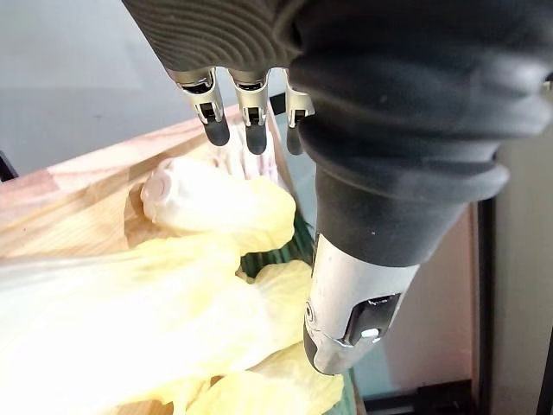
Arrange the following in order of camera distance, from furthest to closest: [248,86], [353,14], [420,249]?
[248,86] > [420,249] > [353,14]

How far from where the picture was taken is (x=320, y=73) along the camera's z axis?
0.051m

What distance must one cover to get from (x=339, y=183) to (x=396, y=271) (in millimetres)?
32

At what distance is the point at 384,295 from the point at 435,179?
0.042m

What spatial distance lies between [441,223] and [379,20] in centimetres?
4.7

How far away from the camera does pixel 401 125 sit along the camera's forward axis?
0.049 meters

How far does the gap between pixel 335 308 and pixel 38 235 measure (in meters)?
0.181

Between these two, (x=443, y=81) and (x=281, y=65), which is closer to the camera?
(x=443, y=81)

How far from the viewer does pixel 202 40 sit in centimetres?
7.4

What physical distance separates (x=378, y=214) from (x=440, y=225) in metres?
0.016

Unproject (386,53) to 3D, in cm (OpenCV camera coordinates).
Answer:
(1.7, -2.7, 4.4)

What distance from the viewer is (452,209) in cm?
6.3

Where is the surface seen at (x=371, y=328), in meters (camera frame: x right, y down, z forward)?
(0.031, 0.040, 0.091)

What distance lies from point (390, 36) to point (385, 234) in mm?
43

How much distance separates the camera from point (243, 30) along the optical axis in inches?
2.60

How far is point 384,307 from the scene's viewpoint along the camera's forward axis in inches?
3.34

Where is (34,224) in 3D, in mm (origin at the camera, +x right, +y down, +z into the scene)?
(-149, 5, 156)

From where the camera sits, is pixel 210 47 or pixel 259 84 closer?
pixel 210 47

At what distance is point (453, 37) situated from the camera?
41 mm

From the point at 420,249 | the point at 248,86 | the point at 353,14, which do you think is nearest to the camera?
the point at 353,14

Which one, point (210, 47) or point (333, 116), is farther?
point (210, 47)

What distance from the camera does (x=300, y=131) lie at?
65 millimetres

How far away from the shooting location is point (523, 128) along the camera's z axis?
0.164ft
